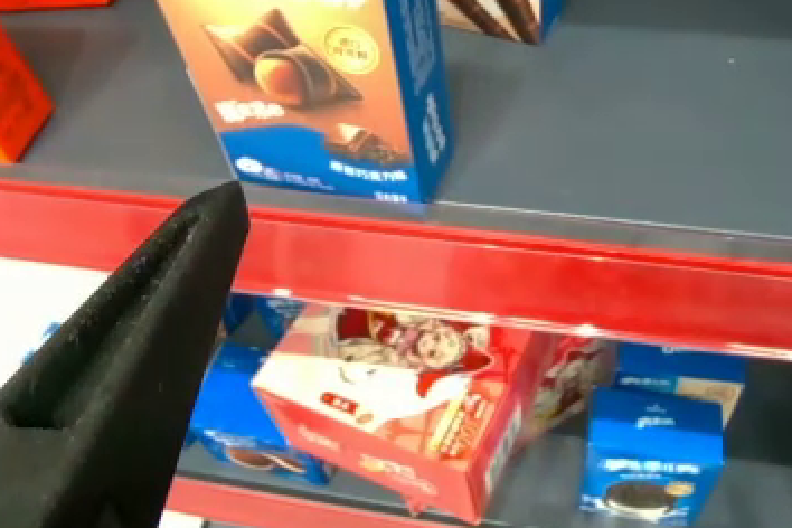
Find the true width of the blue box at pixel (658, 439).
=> 91 millimetres
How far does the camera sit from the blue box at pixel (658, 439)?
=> 521 millimetres
